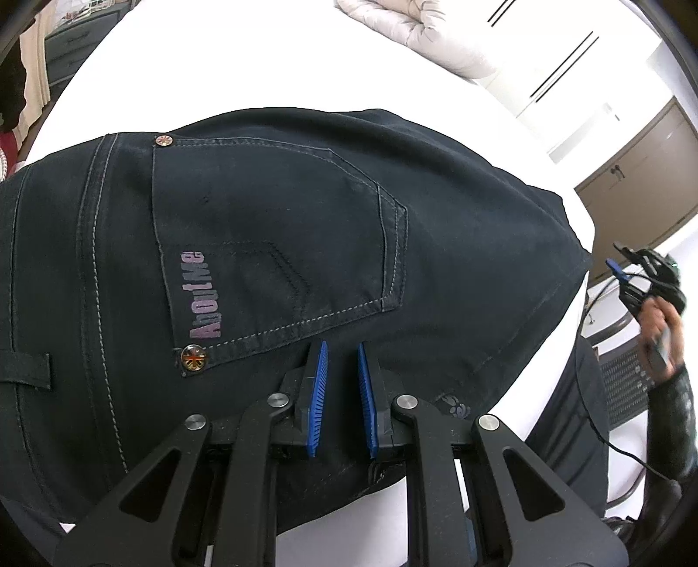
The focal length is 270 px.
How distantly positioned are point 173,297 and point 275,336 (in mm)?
51

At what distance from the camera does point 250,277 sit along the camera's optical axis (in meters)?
0.123

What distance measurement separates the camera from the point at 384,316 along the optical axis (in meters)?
0.144

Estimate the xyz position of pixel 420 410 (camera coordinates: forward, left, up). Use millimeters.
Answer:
(74, -23, -39)

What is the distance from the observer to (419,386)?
0.443 ft

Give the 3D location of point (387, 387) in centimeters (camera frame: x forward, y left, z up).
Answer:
(8.9, -1.5, -3.7)

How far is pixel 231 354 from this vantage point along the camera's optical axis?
0.110 m

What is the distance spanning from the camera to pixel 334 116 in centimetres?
17.1

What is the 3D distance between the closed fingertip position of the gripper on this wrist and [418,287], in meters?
0.062

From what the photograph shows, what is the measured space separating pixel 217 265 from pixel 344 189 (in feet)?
0.291

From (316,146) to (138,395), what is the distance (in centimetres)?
17.7

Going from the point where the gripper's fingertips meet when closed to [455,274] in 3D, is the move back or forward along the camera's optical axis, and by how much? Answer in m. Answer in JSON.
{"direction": "forward", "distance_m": 0.043}

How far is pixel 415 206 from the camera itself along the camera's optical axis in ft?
0.585

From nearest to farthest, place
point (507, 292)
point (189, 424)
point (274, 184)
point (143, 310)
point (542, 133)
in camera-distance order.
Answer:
point (189, 424) → point (143, 310) → point (274, 184) → point (507, 292) → point (542, 133)

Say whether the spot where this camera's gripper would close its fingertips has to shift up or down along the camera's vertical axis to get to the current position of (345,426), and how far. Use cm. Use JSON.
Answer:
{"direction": "down", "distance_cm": 3.0}

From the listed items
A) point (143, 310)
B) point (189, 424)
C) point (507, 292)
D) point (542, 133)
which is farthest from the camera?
point (542, 133)

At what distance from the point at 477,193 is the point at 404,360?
0.171 m

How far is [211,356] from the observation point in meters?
0.106

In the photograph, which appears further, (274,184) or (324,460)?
(274,184)

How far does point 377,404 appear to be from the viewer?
80 millimetres

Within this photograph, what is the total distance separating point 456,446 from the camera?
66 mm

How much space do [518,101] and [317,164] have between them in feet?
6.341

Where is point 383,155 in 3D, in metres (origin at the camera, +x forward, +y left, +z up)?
(0.185, -0.029, 0.095)

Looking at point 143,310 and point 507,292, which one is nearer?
point 143,310

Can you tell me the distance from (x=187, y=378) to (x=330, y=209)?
11.6cm

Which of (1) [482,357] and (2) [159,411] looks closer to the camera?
(2) [159,411]

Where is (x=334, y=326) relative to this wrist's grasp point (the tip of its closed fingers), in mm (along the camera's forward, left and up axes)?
(1, 4, 14)
